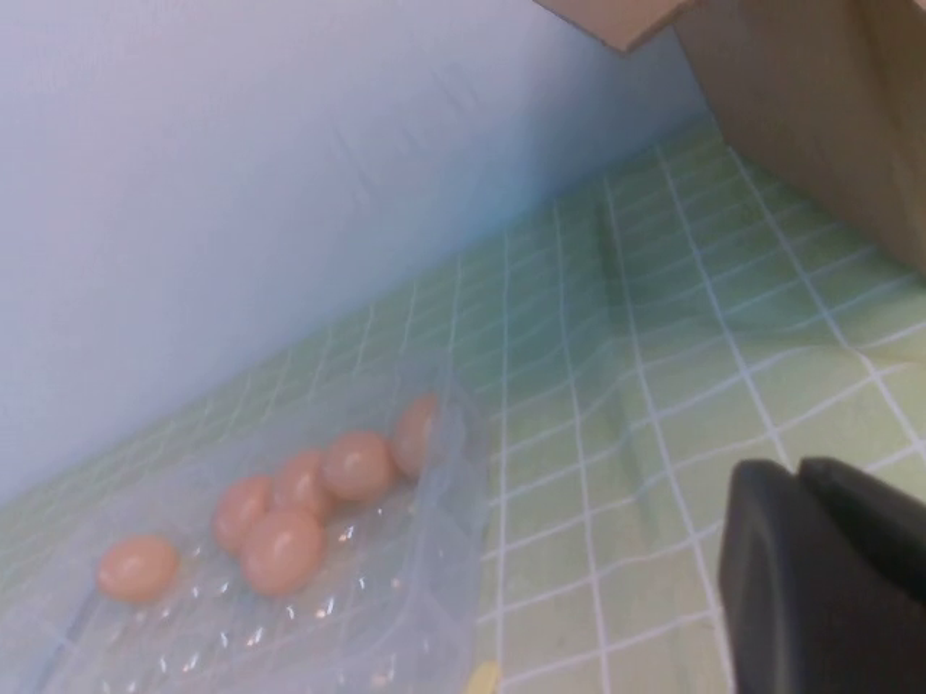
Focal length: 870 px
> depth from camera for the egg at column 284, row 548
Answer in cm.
47.6 cm
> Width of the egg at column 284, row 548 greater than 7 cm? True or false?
false
